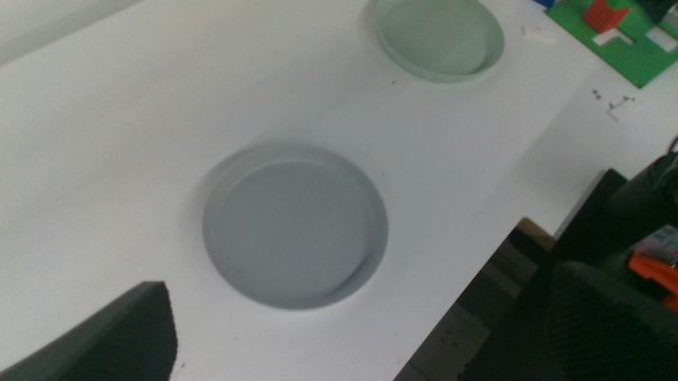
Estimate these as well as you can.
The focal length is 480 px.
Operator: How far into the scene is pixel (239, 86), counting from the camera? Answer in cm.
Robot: Roughly 59.0 centimetres.
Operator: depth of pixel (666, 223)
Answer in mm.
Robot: Pixel (666, 223) sits about 478 millimetres away.
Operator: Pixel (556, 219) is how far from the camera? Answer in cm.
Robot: Maybe 56.8 centimetres.
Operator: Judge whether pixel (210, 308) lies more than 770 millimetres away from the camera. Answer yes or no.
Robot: No
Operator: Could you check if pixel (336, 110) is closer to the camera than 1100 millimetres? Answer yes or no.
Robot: Yes
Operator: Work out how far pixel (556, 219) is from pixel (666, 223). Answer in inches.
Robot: It's about 4.5 inches.
